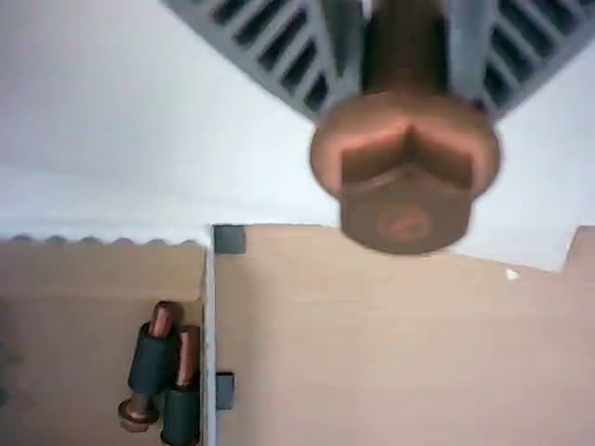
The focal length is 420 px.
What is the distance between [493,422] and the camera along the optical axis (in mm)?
307

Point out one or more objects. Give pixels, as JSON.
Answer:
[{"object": "copper hex-head bolt", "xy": [407, 172]}]
